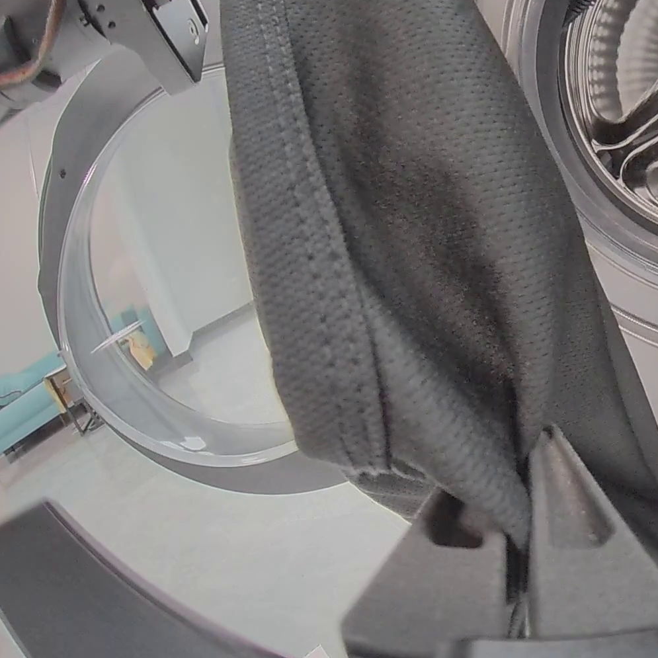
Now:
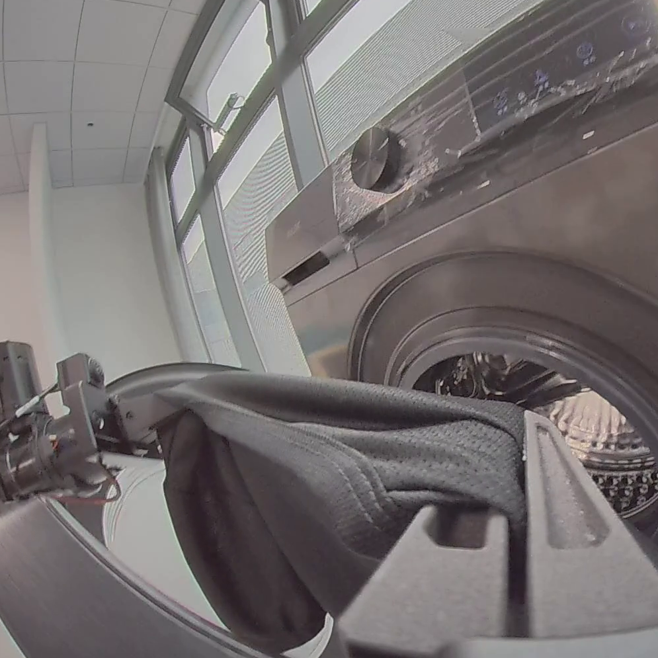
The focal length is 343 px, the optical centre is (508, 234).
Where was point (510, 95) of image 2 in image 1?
out of view
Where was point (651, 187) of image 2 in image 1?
out of view
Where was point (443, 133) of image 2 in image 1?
out of view
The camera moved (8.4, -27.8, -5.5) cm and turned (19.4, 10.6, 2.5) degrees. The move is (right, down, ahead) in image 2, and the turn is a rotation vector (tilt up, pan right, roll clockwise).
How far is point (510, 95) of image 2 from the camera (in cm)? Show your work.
Match in image 1: out of view, so can't triangulate
Depth ≈ 23.3 cm
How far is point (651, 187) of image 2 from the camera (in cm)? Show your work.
Match in image 1: out of view, so can't triangulate
Depth ≈ 20.5 cm
